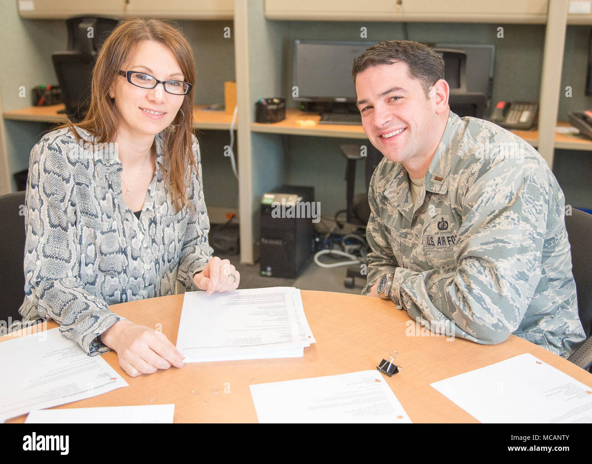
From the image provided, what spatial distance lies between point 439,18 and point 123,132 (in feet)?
6.67

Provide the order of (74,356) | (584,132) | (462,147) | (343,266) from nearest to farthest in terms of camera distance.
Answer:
(74,356)
(462,147)
(584,132)
(343,266)

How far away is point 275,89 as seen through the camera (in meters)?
3.24

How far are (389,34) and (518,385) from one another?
107 inches

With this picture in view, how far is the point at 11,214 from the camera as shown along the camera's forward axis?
138 centimetres

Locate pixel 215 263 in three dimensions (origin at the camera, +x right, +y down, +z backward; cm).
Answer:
(-19, 8, -123)

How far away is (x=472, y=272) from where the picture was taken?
1.06m

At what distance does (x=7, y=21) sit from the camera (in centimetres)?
316

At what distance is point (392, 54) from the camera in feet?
4.24

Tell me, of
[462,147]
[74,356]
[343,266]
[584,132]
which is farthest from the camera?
[343,266]

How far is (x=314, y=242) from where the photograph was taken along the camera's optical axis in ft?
10.9

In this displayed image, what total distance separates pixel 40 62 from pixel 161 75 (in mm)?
2676

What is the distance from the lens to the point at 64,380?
0.90m

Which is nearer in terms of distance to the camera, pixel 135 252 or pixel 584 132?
pixel 135 252

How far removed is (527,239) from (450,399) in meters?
0.40

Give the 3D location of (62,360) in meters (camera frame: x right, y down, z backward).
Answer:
(-0.44, 0.24, -0.97)

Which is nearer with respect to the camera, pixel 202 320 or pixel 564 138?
pixel 202 320

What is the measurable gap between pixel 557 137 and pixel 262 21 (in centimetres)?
171

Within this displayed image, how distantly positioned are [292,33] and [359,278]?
1.63 m

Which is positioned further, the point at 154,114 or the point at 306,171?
the point at 306,171

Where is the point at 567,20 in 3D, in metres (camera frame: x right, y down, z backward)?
(1.32, -1.02, -2.49)

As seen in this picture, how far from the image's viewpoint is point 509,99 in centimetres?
306

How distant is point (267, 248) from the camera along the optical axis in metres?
2.93
